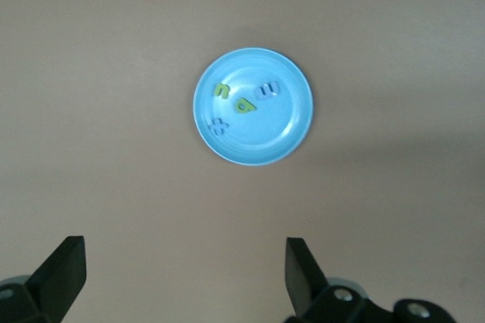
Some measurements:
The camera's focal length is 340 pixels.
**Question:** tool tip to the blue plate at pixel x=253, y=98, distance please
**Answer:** 44.9 cm

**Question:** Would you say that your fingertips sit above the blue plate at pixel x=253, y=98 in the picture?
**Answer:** no

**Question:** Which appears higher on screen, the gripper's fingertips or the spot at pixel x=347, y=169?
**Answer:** the spot at pixel x=347, y=169

